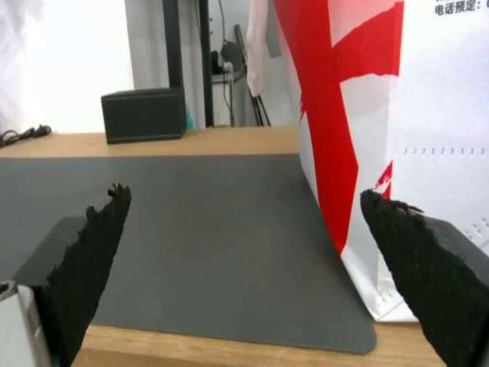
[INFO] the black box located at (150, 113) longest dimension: 21.3 centimetres
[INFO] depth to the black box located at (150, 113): 71.8 centimetres
